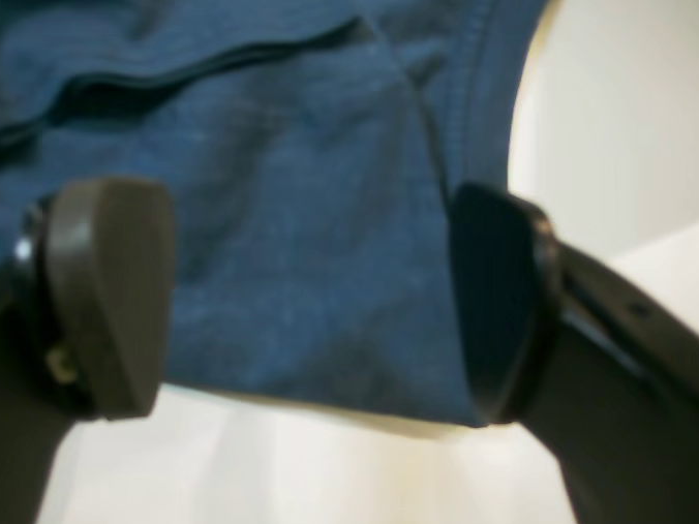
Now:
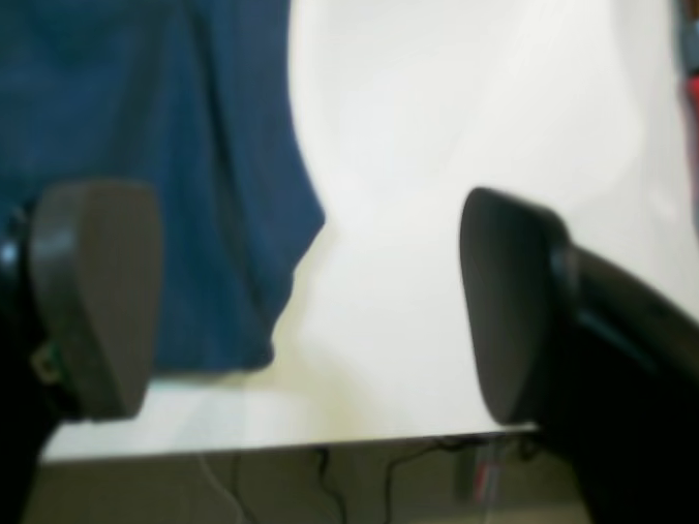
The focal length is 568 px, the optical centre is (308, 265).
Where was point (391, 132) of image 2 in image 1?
out of view
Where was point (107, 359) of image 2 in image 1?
on the gripper
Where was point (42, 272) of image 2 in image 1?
on the gripper
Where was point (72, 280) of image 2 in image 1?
on the gripper
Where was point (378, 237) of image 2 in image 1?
out of view
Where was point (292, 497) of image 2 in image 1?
out of view
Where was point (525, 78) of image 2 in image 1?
out of view
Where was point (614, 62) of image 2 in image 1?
out of view
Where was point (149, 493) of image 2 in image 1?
out of view
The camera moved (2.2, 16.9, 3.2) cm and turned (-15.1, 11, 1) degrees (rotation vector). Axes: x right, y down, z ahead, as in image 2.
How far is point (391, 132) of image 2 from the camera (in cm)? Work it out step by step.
In image 1: out of view, so can't triangulate
Depth ≈ 20.3 cm
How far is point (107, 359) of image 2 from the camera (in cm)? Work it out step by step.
In image 1: it moves with the camera, so can't triangulate
Depth ≈ 8.2 cm
